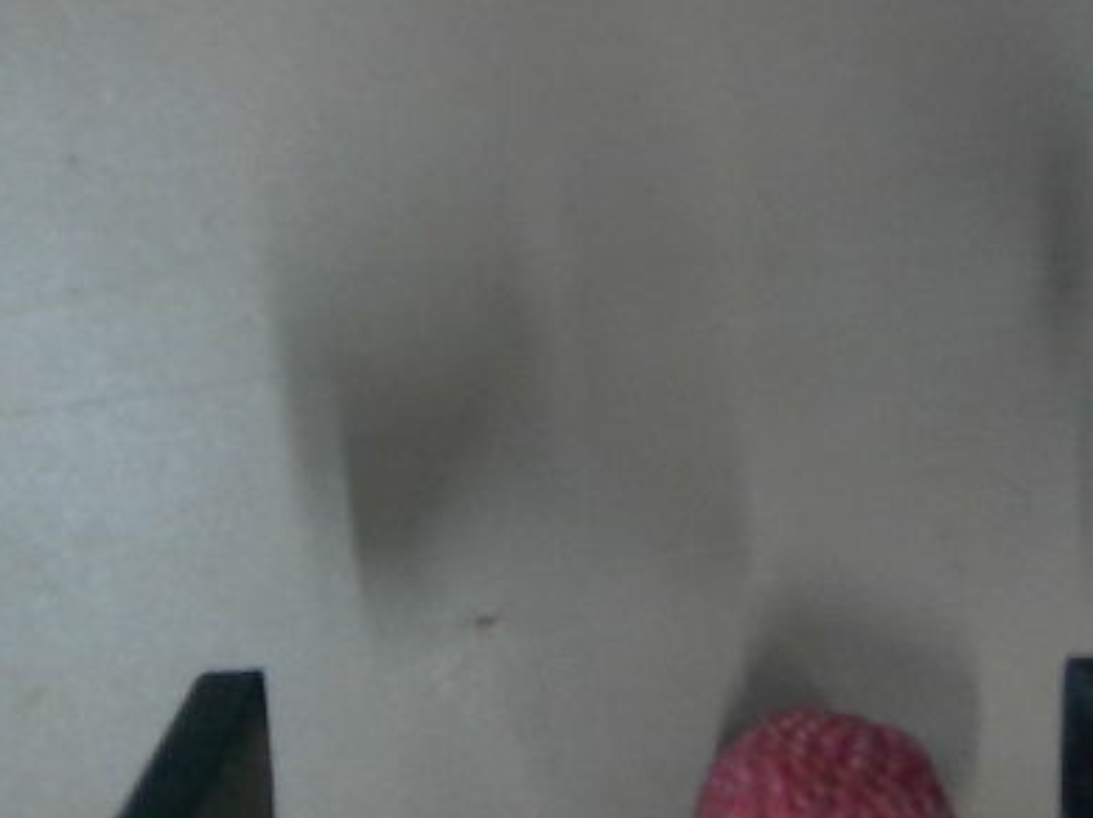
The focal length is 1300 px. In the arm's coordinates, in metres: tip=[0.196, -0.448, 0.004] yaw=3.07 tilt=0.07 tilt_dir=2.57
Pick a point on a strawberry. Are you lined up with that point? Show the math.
Strawberry: at (825, 802)
Spot straight below the gripper: (646, 648)
Offset right in the image ≈ 0.020 m
Offset up in the image ≈ -0.012 m
Image right, in the arm's axes = (cos(yaw), sin(yaw)) = (cos(3.07), sin(3.07)) = (-0.997, 0.072)
Image up, in the arm's axes = (-sin(yaw), cos(yaw)) = (-0.072, -0.997)
Move = offset right × image right + offset up × image up = 0.020 × (-0.997, 0.072) + (-0.012) × (-0.072, -0.997) = (-0.019, 0.013) m
New position = tip + move = (0.196, -0.448) + (-0.019, 0.013) = (0.177, -0.435) m
Length of the move = √((-0.019)² + 0.013²) = 0.023 m
Lined up (within 0.02 m)? 0.023 ≥ 0.02, so no
